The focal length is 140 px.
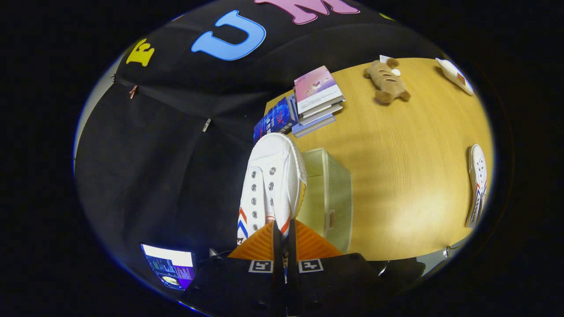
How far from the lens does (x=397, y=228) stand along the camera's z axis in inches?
9.15

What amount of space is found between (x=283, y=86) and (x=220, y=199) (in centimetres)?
92.1

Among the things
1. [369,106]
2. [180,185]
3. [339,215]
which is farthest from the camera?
[180,185]

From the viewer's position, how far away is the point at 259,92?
0.80m

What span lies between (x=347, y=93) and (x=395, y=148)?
305 mm

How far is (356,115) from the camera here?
0.40 metres

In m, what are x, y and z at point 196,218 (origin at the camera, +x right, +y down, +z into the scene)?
(-0.575, 0.399, 0.741)

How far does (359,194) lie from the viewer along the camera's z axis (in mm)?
335

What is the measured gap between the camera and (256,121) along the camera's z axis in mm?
1069

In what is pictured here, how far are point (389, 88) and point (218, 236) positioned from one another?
4.053ft

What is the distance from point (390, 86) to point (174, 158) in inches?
44.98

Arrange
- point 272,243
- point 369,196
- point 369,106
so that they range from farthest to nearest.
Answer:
1. point 369,106
2. point 369,196
3. point 272,243

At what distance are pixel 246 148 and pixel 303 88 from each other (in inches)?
29.94

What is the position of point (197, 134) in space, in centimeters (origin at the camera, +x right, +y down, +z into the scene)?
(-62.9, -24.2, 87.2)

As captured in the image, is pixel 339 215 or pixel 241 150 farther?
pixel 241 150

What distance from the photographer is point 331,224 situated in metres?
0.21

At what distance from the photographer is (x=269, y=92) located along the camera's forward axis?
0.80m

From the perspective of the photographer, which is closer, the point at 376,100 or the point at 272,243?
the point at 272,243

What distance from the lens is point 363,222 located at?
301 millimetres

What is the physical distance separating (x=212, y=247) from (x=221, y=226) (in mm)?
208

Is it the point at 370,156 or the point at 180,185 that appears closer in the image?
the point at 370,156

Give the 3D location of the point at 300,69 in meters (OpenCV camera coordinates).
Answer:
(0.073, -0.560, 0.594)

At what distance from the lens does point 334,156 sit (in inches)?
16.65
